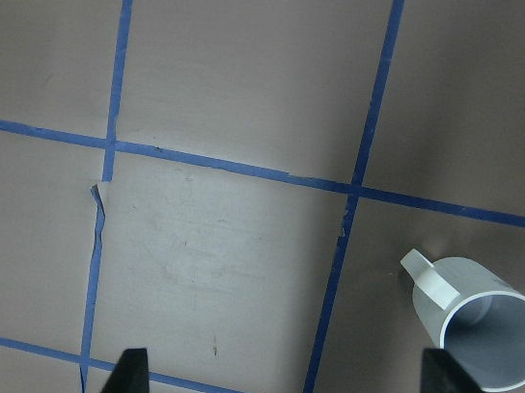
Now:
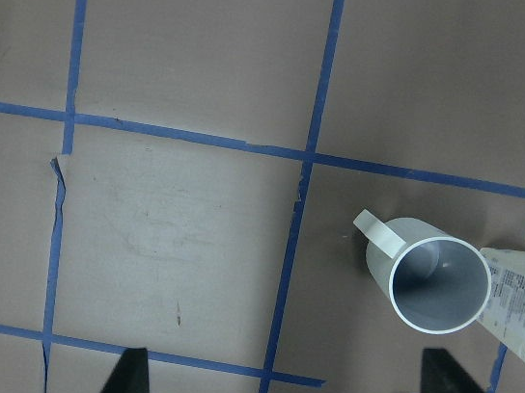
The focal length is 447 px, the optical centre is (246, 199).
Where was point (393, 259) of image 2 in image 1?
[444, 311]
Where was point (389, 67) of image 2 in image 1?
[445, 98]
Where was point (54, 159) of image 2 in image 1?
[94, 186]
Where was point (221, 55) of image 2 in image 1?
[265, 83]
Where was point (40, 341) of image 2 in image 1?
[77, 364]
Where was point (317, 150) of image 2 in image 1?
[363, 184]
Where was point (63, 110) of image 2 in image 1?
[103, 137]
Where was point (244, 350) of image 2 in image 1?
[281, 384]
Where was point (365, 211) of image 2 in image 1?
[414, 251]
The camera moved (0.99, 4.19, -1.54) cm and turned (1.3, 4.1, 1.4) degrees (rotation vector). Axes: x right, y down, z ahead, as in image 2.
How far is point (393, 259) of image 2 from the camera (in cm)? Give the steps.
Same point in image 1: (444, 311)
Lens distortion: small
Without the rotation = (444, 311) rotated by (-1.3, -4.1, -1.4) degrees = (411, 314)
Shift in y = 314 - 259 = 55 px
Pixels from centre = 314 - 199 = 115 px
Depth = (focal length * move down - pixels from centre * move ahead) / shift = (447 * 4.19 - 115 * (-1.54)) / 55 = (1872.93 - (-177.1)) / 55 = 2050.03 / 55 = 37.3 cm
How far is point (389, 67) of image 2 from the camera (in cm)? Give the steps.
Same point in image 1: (445, 98)
Lens distortion: small
Without the rotation = (445, 98) rotated by (-1.3, -4.1, -1.4) degrees = (405, 107)
Shift in y = 107 - 67 = 40 px
Pixels from centre = 107 - 199 = -92 px
Depth = (focal length * move down - pixels from centre * move ahead) / shift = (447 * 4.19 - (-92) * (-1.54)) / 40 = (1872.93 - 141.68) / 40 = 1731.25 / 40 = 43.3 cm
